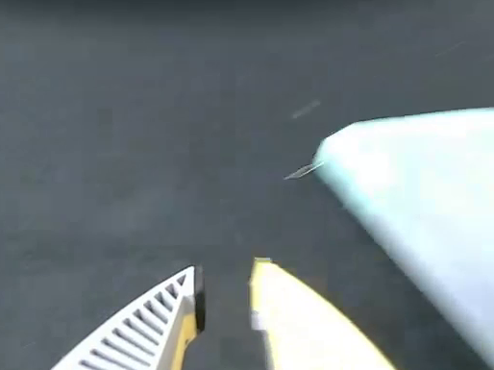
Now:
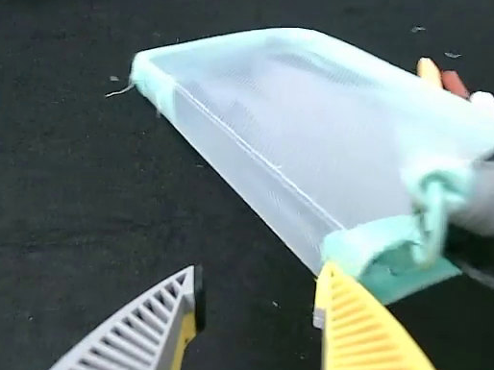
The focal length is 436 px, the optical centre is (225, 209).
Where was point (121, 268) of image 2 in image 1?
hidden
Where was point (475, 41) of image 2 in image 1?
out of view
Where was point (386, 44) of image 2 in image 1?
out of view
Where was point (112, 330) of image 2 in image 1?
on the gripper
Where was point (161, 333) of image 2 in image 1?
on the gripper
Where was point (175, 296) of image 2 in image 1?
on the gripper
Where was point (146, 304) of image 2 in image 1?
on the gripper
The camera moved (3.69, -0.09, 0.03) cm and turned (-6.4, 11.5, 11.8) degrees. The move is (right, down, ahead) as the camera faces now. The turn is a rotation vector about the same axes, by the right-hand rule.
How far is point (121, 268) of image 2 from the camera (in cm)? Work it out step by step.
In image 1: hidden, so can't triangulate
Depth ≈ 22.3 cm
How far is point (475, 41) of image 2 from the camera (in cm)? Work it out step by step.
In image 1: out of view, so can't triangulate
Depth ≈ 31.3 cm
